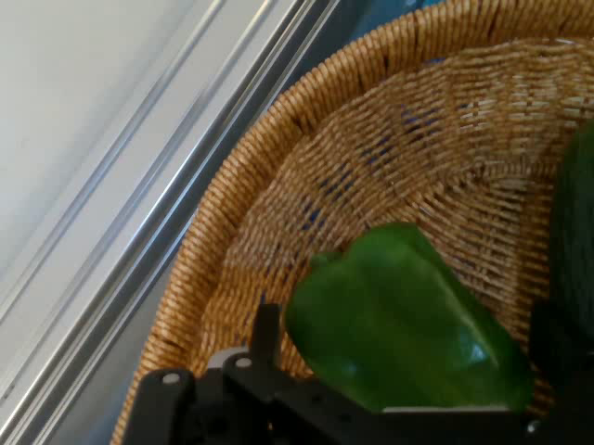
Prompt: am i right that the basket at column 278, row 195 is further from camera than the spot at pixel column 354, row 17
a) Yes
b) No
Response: b) No

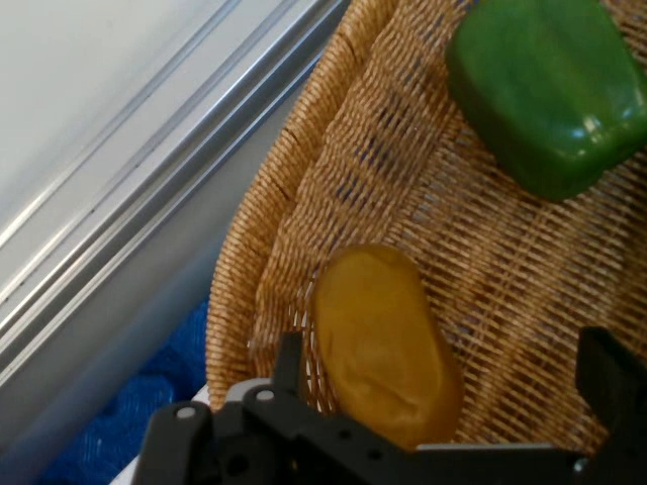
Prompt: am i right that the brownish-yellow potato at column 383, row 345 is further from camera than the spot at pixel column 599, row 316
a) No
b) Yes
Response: a) No

